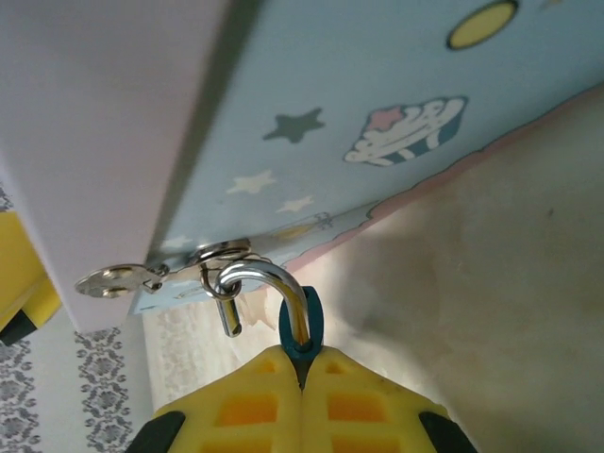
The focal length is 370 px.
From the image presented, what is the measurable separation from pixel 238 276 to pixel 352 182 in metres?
0.032

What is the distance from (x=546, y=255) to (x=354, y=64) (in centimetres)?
5.0

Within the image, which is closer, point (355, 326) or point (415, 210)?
point (415, 210)

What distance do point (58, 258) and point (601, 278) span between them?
87 millimetres

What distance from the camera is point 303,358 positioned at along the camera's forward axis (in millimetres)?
85

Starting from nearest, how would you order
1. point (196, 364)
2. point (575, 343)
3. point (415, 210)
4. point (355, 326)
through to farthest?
point (575, 343) < point (415, 210) < point (355, 326) < point (196, 364)

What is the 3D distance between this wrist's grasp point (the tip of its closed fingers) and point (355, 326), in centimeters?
2.6

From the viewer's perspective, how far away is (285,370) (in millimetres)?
79

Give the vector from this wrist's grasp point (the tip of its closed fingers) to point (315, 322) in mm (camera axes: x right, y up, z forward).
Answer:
(3, 12, 3)

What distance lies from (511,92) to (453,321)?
0.050 m

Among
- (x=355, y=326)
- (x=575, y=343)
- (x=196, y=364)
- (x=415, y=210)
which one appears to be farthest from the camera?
(x=196, y=364)

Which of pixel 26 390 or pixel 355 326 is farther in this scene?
pixel 26 390

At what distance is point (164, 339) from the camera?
45.0cm

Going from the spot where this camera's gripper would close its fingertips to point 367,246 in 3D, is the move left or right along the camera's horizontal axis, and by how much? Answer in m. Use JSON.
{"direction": "right", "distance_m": 0.018}

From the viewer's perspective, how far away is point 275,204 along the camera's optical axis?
67 millimetres

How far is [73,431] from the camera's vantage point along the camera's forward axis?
61.1 cm

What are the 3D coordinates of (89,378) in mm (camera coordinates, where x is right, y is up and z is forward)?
(-364, -254, 628)

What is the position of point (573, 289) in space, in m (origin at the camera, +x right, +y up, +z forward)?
(0.045, -0.010, 0.060)

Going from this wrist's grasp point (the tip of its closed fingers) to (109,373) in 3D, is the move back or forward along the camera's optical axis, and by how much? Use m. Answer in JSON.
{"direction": "forward", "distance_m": 0.549}

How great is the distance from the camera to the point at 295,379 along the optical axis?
76mm

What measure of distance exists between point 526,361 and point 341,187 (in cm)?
4.7

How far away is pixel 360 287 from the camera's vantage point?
0.110 m

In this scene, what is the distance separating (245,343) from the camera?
0.652 ft

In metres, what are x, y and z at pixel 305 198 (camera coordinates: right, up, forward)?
(0.001, 0.006, 0.068)

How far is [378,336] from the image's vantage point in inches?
4.11

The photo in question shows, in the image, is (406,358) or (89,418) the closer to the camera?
(406,358)

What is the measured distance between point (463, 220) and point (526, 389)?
1.34 inches
